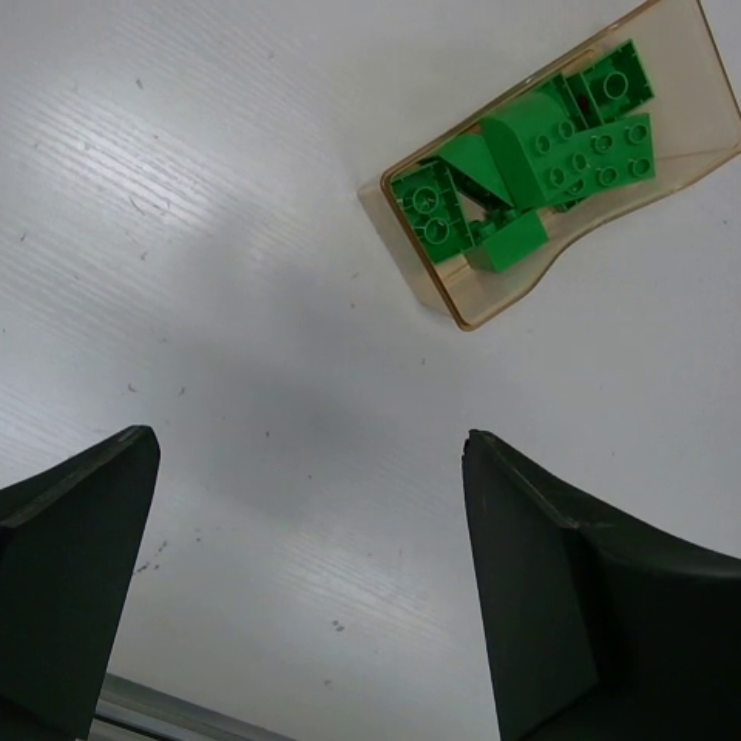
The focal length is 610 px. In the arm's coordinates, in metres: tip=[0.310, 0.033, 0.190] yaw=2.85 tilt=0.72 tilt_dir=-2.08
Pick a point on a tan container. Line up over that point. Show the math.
Tan container: pixel (695, 93)
Spot straight below the gripper: (252, 346)
Offset right in the image ≈ 0.228 m
Offset up in the image ≈ 0.133 m
Image right, in the arm's axes = (cos(yaw), sin(yaw)) = (cos(2.85), sin(2.85)) = (-0.958, 0.287)
Image up, in the arm's axes = (-sin(yaw), cos(yaw)) = (-0.287, -0.958)
Move = offset right × image right + offset up × image up = 0.228 × (-0.958, 0.287) + 0.133 × (-0.287, -0.958) = (-0.257, -0.062) m
Goal = tip + move = (0.310, 0.033) + (-0.257, -0.062) = (0.053, -0.029) m
Distance to move = √((-0.257)² + (-0.062)²) = 0.264 m
Lined up already (within 0.02 m)? 0.264 ≥ 0.02, so no
